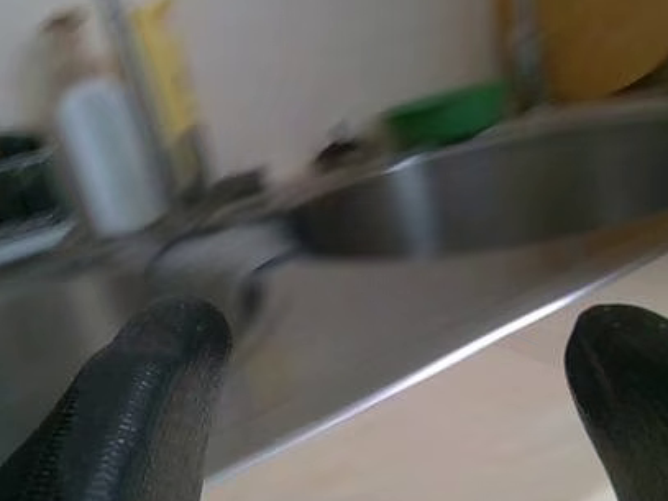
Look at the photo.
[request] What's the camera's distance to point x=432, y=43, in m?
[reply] About 0.801 m.
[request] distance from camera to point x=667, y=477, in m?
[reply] About 0.074 m.
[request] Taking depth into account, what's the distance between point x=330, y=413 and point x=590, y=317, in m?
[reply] About 0.104 m.
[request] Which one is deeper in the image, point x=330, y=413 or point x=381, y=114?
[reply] Point x=381, y=114.
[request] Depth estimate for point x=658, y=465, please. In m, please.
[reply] About 0.076 m.
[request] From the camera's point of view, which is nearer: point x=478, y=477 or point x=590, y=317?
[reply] Point x=590, y=317.
